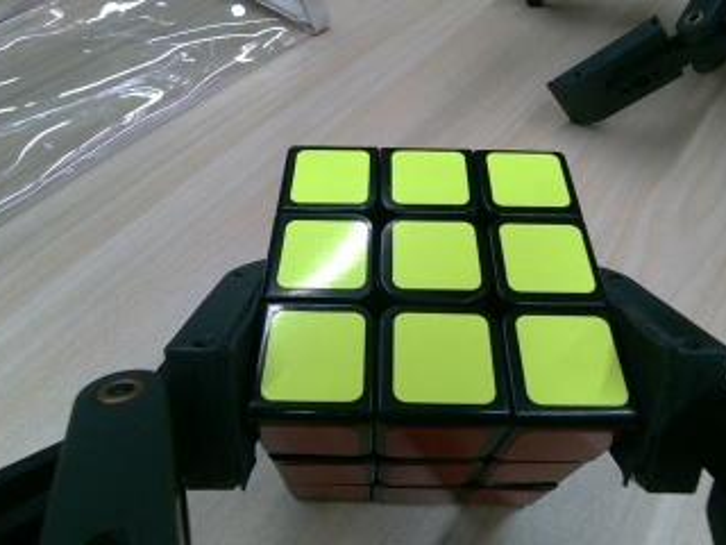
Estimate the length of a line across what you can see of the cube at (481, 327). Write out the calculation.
Actual size ≈ 5.2 cm
Edges: (263, 322), (610, 330)
Size in pixels = √((610 − 263)² + (330 − 322)²) = 347 px
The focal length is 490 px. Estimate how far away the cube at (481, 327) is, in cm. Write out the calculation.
Distance = focal length × actual size ÷ size in pixels = 490 × 5.2 ÷ 347 = 7.3 cm
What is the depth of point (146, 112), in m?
0.192
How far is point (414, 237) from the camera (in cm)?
8.2
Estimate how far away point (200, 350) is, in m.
0.064
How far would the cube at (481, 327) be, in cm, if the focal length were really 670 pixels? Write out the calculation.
Distance = focal length × actual size ÷ size in pixels = 670 × 5.2 ÷ 347 = 10.0 cm
